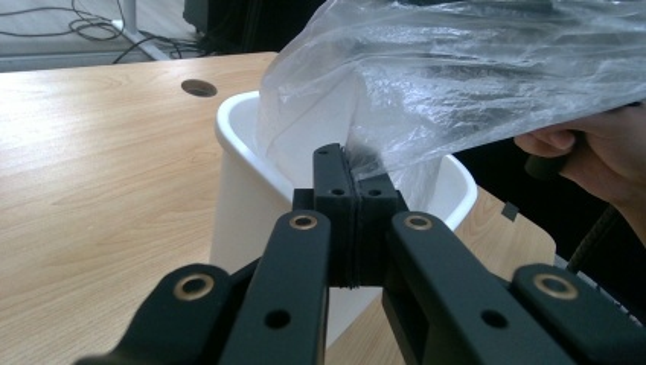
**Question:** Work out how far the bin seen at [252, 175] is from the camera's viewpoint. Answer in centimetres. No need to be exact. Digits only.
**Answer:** 14

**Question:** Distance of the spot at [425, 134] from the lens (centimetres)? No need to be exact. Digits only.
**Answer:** 11

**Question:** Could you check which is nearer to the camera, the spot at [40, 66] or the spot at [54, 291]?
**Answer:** spot at [54, 291]

